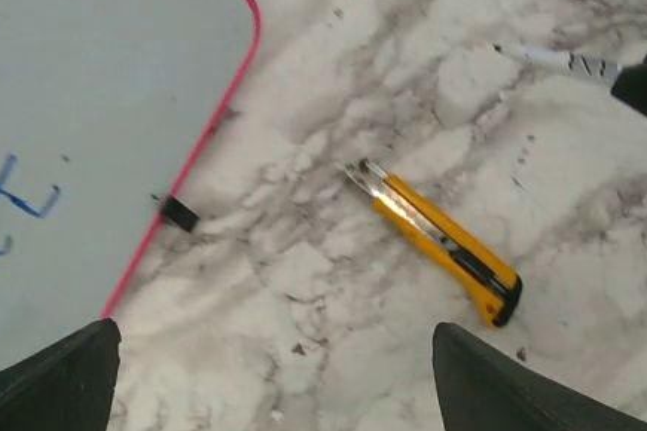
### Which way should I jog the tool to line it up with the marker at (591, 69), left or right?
Right

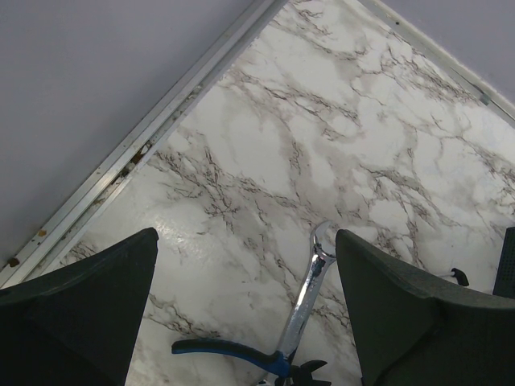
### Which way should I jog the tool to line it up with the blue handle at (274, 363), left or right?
Right

